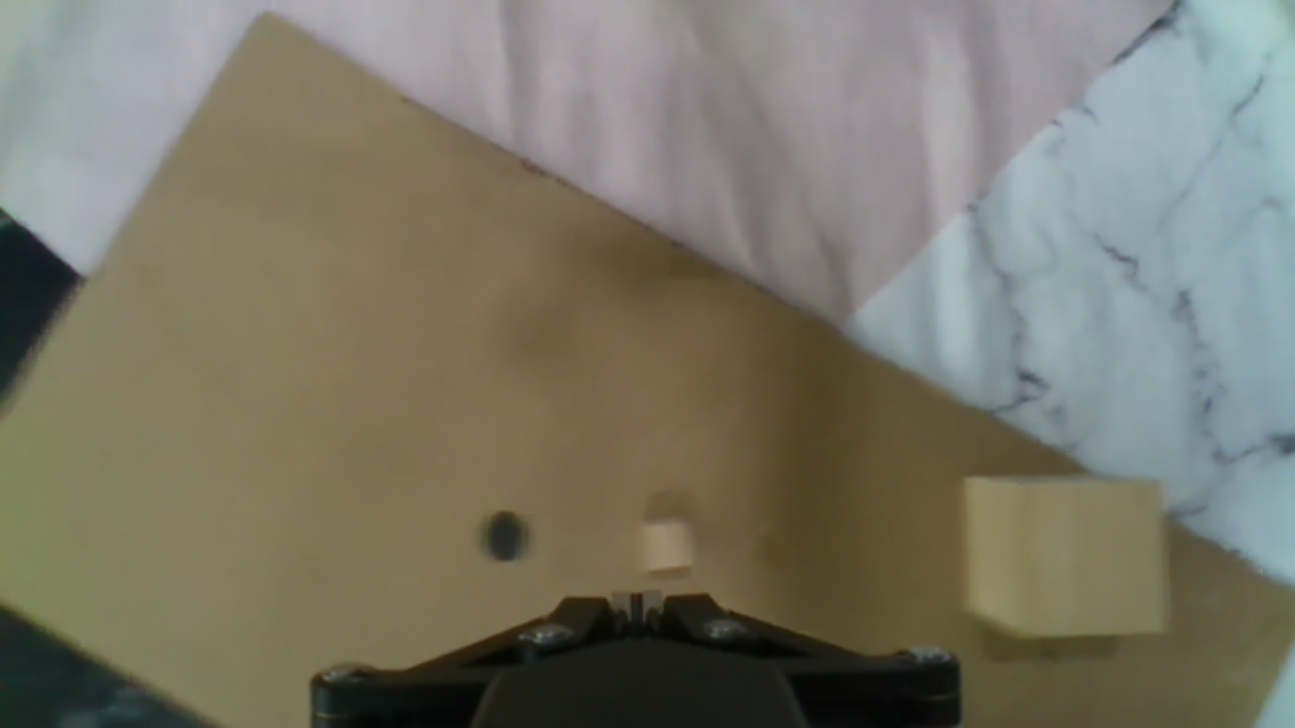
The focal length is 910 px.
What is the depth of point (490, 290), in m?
0.427
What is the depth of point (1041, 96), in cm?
45.0
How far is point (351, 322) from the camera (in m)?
0.425
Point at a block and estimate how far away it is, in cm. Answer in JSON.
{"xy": [1067, 569], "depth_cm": 36.8}
